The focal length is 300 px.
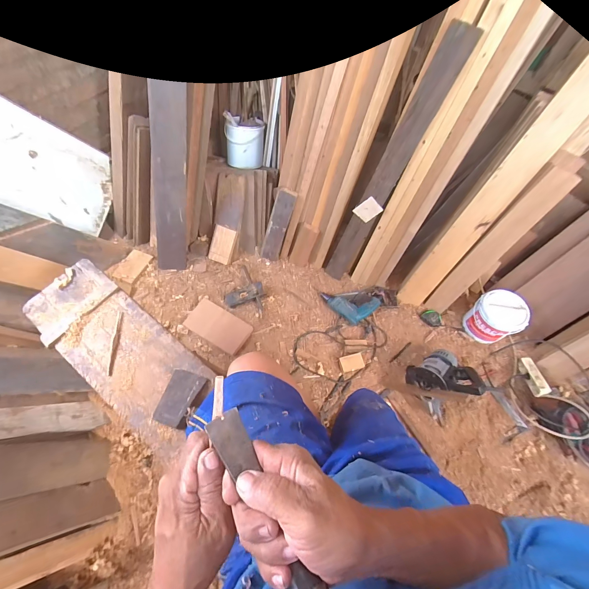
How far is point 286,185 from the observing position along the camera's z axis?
1.224 metres

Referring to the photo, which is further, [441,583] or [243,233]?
[243,233]

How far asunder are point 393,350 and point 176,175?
1.148 m

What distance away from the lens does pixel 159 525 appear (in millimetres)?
254

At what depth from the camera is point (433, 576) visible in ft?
0.856

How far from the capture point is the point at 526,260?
4.226 feet

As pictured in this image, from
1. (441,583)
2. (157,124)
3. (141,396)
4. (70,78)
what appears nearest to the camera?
(441,583)

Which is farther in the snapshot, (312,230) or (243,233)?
(243,233)

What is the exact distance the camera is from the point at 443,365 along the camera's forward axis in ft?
3.815

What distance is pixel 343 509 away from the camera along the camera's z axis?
0.744ft

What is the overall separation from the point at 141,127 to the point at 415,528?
1.408 metres

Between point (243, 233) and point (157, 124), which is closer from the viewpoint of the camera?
point (157, 124)

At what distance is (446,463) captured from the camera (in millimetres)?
1162

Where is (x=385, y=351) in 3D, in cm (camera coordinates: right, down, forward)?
(39.5, 24.7, 131.2)

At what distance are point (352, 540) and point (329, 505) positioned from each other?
2.7 cm

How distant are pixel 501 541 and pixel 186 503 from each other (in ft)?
0.970

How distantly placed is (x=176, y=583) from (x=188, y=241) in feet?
4.412

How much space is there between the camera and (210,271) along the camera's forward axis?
141.8cm

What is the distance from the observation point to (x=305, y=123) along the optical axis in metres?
1.054

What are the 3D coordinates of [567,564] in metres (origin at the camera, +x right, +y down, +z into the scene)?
(0.227, 0.225, 0.254)

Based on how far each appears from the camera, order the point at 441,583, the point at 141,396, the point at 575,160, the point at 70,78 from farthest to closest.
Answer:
1. the point at 70,78
2. the point at 575,160
3. the point at 141,396
4. the point at 441,583

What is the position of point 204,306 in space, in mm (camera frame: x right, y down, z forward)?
(-404, 51, 1346)

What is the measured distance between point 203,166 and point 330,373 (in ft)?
3.380
